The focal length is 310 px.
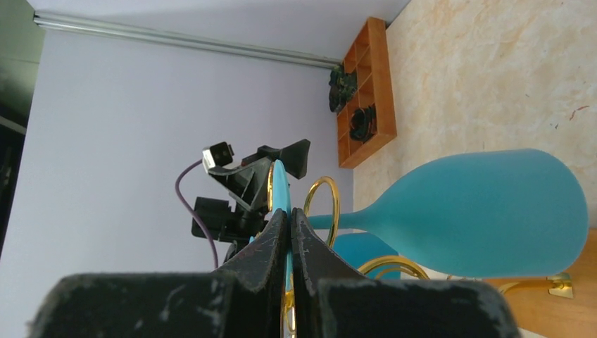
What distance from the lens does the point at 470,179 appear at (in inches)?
6.68

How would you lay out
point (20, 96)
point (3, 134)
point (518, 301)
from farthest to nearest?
point (3, 134) > point (20, 96) > point (518, 301)

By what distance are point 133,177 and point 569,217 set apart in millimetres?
924

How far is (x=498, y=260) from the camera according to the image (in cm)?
16.6

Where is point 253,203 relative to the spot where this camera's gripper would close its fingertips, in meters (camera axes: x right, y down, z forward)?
(-0.063, 0.028, 0.300)

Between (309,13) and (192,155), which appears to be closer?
(309,13)

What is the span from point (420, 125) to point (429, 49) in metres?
0.15

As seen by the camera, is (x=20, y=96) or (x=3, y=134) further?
(x=3, y=134)

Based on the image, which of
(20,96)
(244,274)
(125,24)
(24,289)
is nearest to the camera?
(244,274)

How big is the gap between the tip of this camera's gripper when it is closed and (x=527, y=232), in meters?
0.13

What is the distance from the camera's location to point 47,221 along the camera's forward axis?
2.599 ft

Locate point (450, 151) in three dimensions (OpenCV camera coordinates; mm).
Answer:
(271, -35, 539)

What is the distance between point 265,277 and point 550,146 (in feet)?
1.44

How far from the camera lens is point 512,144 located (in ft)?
1.38

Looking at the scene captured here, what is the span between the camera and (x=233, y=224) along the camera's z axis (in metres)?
0.53

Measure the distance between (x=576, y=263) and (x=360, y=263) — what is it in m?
0.22

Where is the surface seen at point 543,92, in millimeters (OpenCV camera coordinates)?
(311, -99, 381)

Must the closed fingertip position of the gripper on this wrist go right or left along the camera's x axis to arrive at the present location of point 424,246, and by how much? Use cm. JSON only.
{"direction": "right", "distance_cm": 7.4}

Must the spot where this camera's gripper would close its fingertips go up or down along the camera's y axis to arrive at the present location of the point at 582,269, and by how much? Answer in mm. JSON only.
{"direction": "down", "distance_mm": 81}

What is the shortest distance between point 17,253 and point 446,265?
1011 millimetres

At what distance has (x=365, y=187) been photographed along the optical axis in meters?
0.87

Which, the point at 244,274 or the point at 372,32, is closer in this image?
the point at 244,274

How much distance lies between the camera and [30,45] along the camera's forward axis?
4.325 feet

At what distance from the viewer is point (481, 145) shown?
47.1 centimetres

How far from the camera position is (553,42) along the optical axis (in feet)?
1.23

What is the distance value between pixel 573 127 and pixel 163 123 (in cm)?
90.6

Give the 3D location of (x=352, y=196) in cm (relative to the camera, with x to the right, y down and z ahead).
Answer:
(16.8, 8.1, 95.5)
